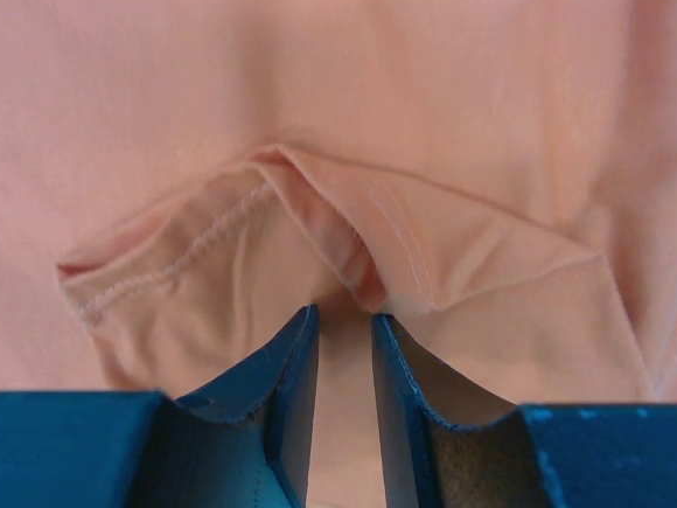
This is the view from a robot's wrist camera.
How far from the camera would you say the orange cloth at (351, 256) is in centimeters? Return JSON.
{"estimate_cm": 14.4}
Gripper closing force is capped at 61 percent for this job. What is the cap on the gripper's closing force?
61 percent
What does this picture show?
Two dark blue gripper fingers are positioned over a folded peach-coloured fabric item with stitched edges, lying on more fabric of a similar colour.
From the point at (163, 118), how far is the orange cloth at (351, 256) in centimeters? Return JSON.
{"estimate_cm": 6.9}
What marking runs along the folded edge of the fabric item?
A line of pale stitching runs along it.
Let me know the depth of the point at (68, 276). Measure in centimeters. Return JSON.
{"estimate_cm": 15.1}
If I'm looking through this camera, how far away is the point at (307, 201) in centimeters? Return JSON.
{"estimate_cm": 14.0}
